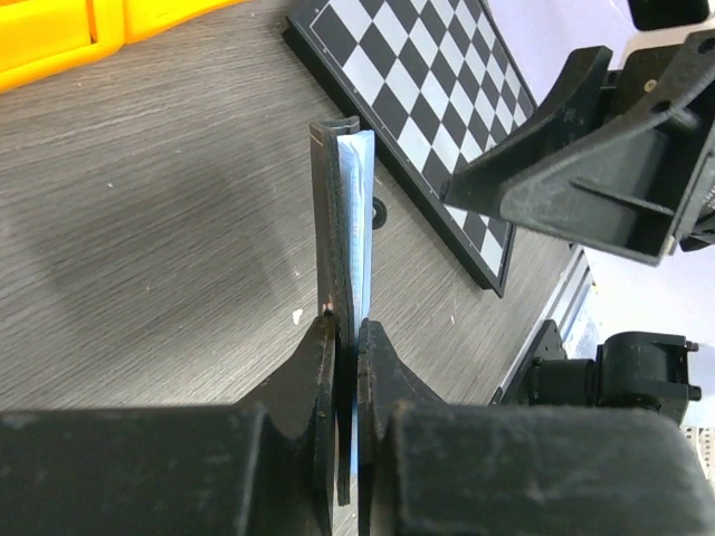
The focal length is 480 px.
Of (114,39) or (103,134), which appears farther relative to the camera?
(103,134)

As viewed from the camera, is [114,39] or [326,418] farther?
[114,39]

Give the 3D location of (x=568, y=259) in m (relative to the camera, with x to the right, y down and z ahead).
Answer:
(0.304, -0.012, 0.697)

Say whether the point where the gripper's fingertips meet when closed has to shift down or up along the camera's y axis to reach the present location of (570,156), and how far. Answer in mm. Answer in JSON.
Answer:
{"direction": "up", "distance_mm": 65}

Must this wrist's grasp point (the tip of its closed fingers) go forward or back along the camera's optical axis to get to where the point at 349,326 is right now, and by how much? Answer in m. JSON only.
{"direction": "back", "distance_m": 0.027}

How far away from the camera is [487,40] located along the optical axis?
0.553 metres

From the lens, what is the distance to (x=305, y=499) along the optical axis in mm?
63

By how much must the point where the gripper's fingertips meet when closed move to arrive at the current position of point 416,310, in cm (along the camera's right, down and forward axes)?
(5.3, 1.7, 25.2)

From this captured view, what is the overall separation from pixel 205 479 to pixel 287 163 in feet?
0.994

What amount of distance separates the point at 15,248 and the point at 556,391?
47.6 centimetres

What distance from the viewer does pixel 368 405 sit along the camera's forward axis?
81 millimetres

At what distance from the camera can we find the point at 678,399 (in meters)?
0.412

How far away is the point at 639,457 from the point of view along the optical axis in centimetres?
3.2

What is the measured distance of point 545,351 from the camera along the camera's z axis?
562 mm

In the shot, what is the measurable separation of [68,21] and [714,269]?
2.534ft

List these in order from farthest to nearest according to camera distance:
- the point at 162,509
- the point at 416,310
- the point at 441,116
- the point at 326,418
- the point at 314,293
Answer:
1. the point at 441,116
2. the point at 416,310
3. the point at 314,293
4. the point at 326,418
5. the point at 162,509

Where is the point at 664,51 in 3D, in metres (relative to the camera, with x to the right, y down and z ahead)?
(0.147, -0.104, 0.231)

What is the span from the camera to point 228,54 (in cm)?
29.9

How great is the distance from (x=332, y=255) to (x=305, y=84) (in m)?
0.261

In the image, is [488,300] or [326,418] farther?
[488,300]

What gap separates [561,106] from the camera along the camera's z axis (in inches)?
9.50

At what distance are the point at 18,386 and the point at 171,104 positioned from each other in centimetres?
16.0

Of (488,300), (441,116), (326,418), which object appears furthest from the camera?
(488,300)

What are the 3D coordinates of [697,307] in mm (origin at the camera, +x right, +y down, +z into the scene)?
(490, 57, 693)

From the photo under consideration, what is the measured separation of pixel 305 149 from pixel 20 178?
177mm

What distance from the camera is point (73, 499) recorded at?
3.0 centimetres

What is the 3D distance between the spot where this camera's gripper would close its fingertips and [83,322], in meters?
0.135
